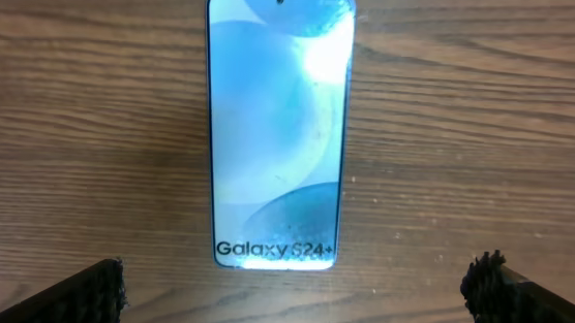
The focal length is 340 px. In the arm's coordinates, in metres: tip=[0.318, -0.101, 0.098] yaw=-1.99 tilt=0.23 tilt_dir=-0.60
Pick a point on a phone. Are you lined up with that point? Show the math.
Phone: at (279, 30)
Going straight down, the gripper lands at: (277, 180)
Offset right in the picture ≈ 0.000 m
Offset up in the picture ≈ 0.080 m
Picture right, in the arm's axes = (cos(yaw), sin(yaw)) = (cos(-1.99), sin(-1.99)) = (-0.407, -0.913)
Picture up, in the arm's axes = (-sin(yaw), cos(yaw)) = (0.913, -0.407)
Move = offset right × picture right + offset up × picture up = 0.000 × (-0.407, -0.913) + 0.080 × (0.913, -0.407) = (0.073, -0.033) m
Target = tip + move = (0.318, -0.101) + (0.073, -0.033) = (0.391, -0.134) m
Distance to move = √(0.073² + (-0.033)²) = 0.080 m
Lined up (within 0.02 m)? 0.080 ≥ 0.02, so no
